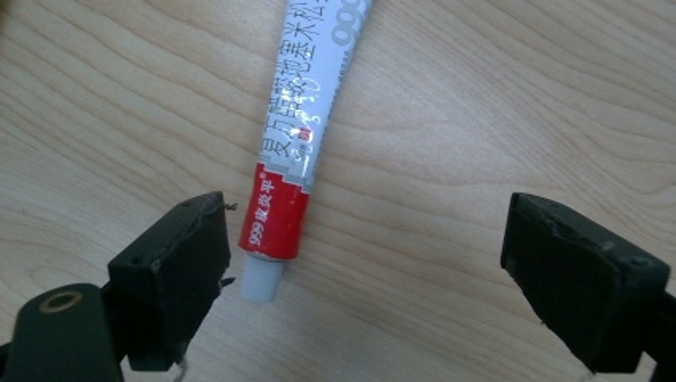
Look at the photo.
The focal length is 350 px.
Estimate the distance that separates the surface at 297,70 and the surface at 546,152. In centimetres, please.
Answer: Roughly 10 centimetres
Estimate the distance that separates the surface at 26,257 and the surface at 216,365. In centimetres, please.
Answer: Roughly 9 centimetres
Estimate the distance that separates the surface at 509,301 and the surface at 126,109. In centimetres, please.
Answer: Roughly 17 centimetres
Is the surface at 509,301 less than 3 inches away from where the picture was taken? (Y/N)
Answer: N
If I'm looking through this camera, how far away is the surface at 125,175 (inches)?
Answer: Roughly 5 inches
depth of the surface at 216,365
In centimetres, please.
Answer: Roughly 14 centimetres
